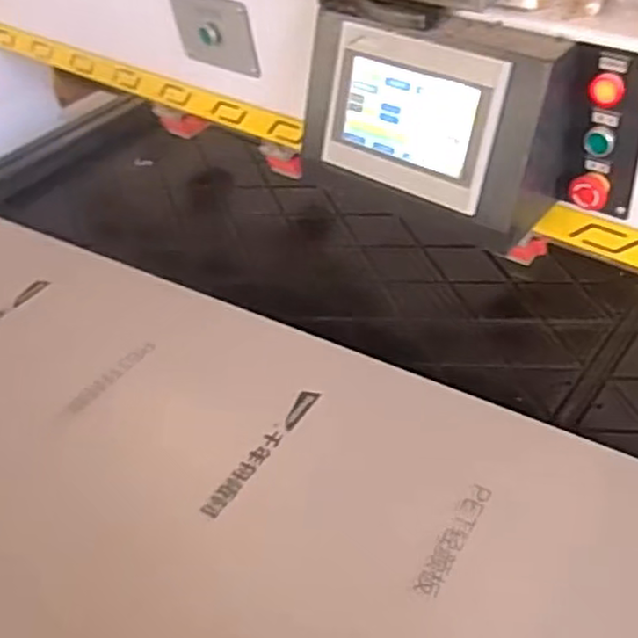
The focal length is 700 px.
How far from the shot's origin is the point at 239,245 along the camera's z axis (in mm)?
1288

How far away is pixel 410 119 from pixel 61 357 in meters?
0.64

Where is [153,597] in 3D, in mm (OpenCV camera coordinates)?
(-175, 302, 777)

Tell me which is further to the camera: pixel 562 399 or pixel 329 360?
pixel 329 360

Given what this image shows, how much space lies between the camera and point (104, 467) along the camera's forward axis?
91.1cm

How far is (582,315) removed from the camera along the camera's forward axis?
1024 mm

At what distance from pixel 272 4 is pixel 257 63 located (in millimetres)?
106

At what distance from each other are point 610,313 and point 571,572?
17.81 inches

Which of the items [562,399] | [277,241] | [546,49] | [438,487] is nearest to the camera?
[546,49]

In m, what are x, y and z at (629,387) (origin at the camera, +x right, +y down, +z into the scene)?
(0.426, 0.095, 0.907)

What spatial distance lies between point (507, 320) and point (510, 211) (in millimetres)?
385

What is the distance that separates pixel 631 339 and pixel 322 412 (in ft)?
1.51

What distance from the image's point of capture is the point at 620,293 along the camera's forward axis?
1.04 metres

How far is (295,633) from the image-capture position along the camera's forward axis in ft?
2.40

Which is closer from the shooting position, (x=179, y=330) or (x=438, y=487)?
(x=438, y=487)

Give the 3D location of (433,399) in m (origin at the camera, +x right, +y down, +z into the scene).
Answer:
(0.159, 0.110, 0.934)

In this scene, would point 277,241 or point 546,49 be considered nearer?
point 546,49

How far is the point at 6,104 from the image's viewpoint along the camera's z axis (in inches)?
62.90

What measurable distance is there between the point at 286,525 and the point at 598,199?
19.86 inches

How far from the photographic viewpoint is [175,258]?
1276 millimetres

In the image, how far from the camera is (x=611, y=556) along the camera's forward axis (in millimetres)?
712

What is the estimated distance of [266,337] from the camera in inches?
42.02

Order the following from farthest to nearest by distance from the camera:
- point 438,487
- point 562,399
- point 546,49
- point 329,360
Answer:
point 329,360 > point 562,399 > point 438,487 > point 546,49
